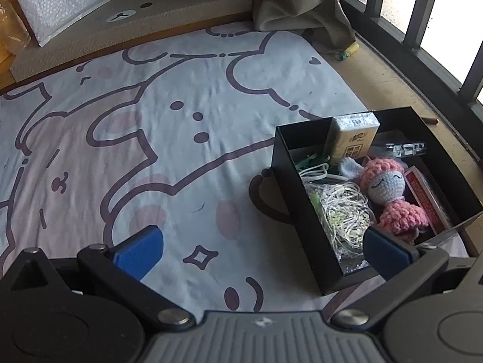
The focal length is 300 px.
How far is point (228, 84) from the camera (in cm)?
48.1
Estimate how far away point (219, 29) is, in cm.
60.2
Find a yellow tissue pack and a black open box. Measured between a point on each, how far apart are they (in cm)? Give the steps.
Yellow tissue pack: at (355, 135), depth ~ 33.1 cm
Black open box: at (462, 182), depth ~ 30.3 cm
Difference in the image plane ~ 14.3 cm
Depth difference = 33.1 - 30.3 = 2.8 cm
Total distance = sqrt(difference in the image plane**2 + depth difference**2) = sqrt(14.3**2 + 2.8**2) = 14.6 cm
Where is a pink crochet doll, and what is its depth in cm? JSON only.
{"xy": [389, 194], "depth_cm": 31.4}
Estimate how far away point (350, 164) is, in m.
0.342
